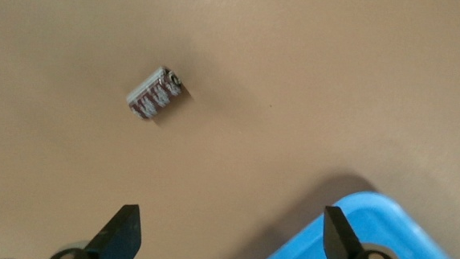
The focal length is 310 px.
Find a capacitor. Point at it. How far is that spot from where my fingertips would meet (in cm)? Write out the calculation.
Where the fingertips would meet: pixel (231, 222), depth: about 16.4 cm
Capacitor: pixel (156, 92), depth: about 28.1 cm
Ahead = object depth - fingertip depth = 28.1 - 16.4 = 11.7 cm
Right of the fingertips: about -7.5 cm
Down from the fingertips: about -7.3 cm
Total distance = sqrt(ahead^2 + right^2 + down^2) = sqrt(11.7^2 + (-7.5)^2 + (-7.3)^2) = 15.7 cm
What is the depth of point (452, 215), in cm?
29.1
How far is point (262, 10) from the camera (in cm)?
29.4
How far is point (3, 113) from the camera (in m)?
0.331
